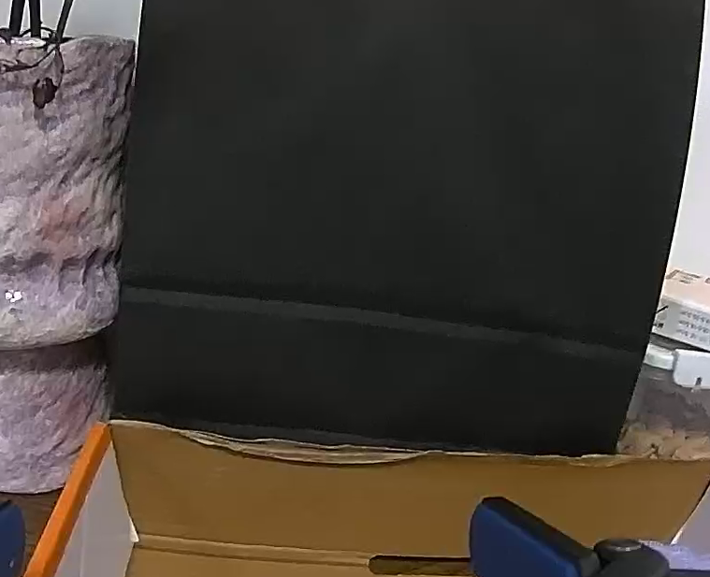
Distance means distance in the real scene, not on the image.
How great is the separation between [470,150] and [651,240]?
0.094 m

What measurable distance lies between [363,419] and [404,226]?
93 mm

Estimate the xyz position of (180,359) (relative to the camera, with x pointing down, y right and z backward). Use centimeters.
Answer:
(3.3, -8.0, -31.4)

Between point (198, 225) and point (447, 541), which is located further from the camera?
point (447, 541)

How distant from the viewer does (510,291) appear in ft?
1.033

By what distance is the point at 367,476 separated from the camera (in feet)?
1.032

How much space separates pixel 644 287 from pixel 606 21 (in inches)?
4.77

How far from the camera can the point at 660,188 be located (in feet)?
0.969

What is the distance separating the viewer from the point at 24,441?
327mm

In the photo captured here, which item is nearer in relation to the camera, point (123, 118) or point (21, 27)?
point (21, 27)

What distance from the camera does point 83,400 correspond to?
1.134 ft

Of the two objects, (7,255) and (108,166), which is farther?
(108,166)

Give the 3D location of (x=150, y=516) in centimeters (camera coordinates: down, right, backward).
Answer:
(10.9, -9.6, -31.1)

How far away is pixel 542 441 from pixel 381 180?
0.150 metres

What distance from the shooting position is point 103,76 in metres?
0.291

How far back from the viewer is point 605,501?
1.097ft

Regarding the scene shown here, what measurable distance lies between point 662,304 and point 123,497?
28.8cm

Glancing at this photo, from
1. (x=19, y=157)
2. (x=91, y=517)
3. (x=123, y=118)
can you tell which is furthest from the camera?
(x=123, y=118)

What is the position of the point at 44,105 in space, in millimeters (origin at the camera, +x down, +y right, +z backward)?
(-80, -129, -268)

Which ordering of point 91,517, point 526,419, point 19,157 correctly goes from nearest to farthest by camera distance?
point 91,517 < point 19,157 < point 526,419

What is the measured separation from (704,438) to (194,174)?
1.029 feet

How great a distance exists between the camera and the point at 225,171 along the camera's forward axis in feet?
0.970

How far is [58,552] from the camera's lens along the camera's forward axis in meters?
0.211
